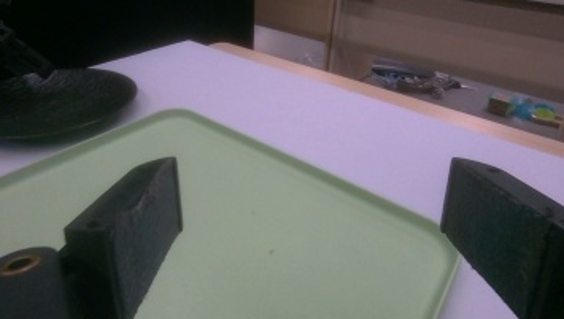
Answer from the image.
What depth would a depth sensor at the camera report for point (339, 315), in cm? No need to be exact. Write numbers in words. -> twenty-four centimetres
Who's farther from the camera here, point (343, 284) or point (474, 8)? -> point (474, 8)
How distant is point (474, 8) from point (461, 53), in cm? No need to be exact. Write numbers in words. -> eighteen centimetres
